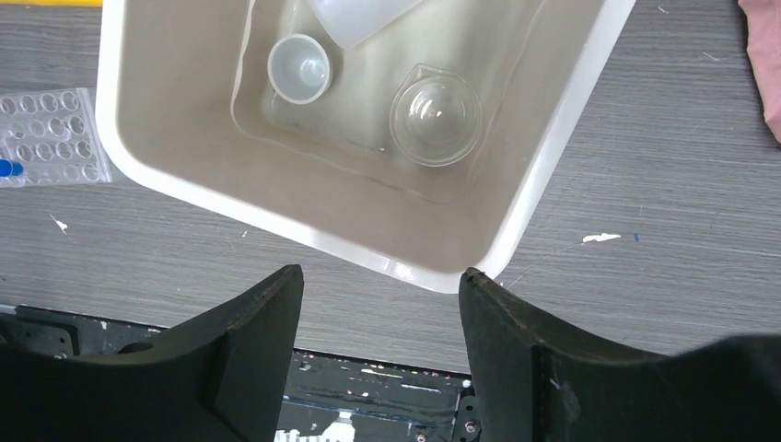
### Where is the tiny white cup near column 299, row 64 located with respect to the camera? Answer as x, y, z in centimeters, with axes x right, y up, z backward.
(-6.2, 11.7, -28.8)

